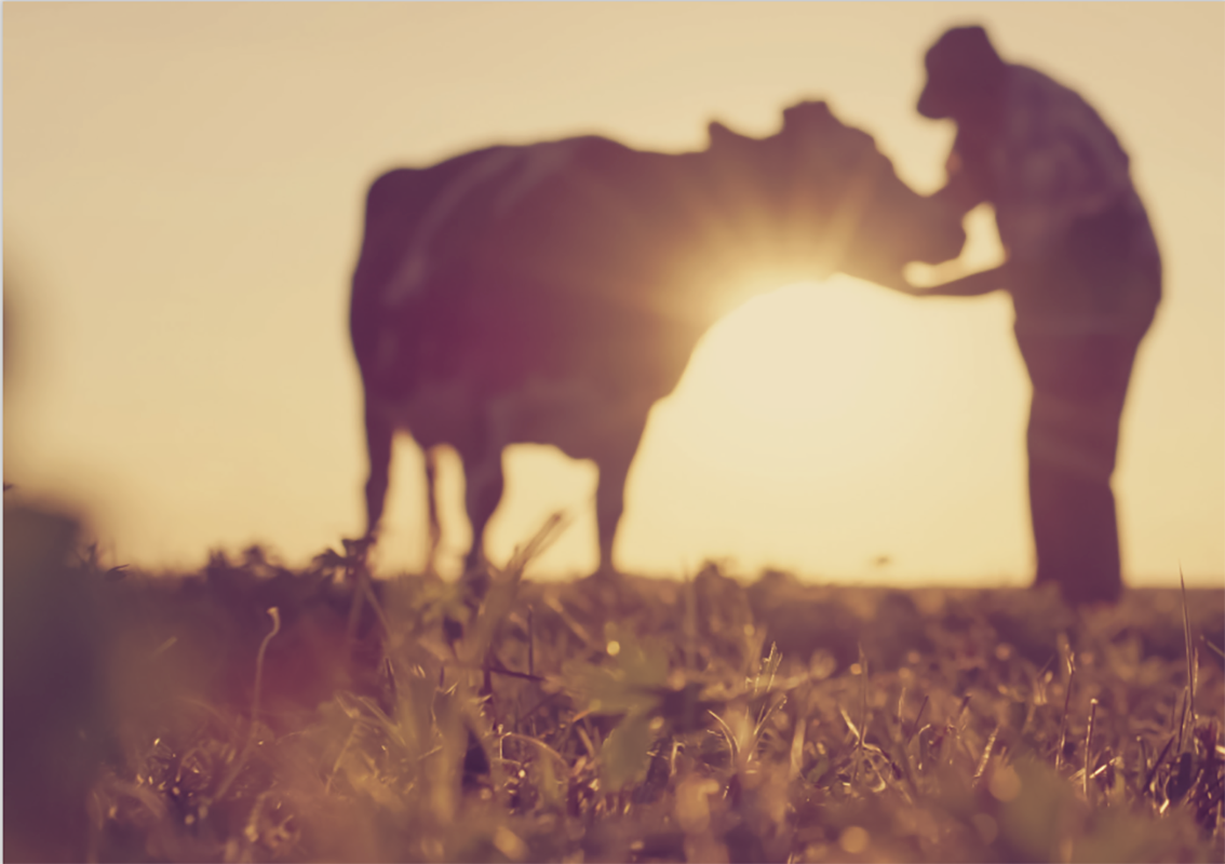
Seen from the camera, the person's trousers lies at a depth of 467 centimeters.
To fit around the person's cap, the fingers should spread 19 centimeters.
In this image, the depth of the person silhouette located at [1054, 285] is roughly 480 centimeters.
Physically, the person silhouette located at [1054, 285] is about 171 centimeters in length.
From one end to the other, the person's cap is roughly 30 centimeters.
